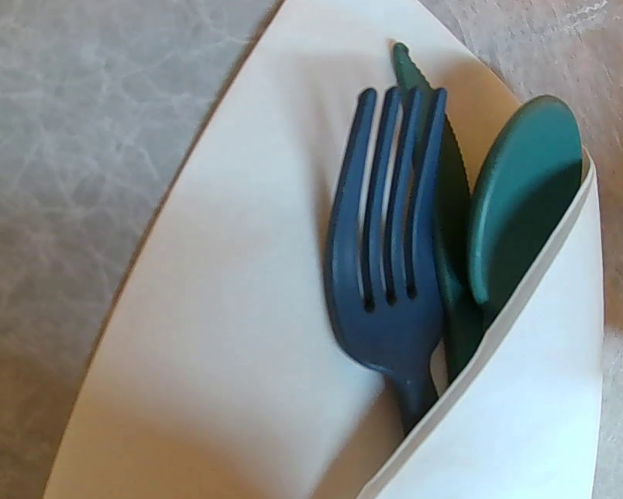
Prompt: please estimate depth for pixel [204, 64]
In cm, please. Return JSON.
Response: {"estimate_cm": 7.9}

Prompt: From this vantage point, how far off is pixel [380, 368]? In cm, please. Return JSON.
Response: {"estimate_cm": 8.9}

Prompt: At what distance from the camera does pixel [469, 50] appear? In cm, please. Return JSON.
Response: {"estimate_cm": 10.7}

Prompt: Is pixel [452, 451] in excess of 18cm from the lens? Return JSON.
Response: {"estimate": false}

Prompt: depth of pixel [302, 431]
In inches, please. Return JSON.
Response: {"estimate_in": 3.4}

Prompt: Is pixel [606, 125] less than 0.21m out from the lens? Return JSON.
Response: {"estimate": true}

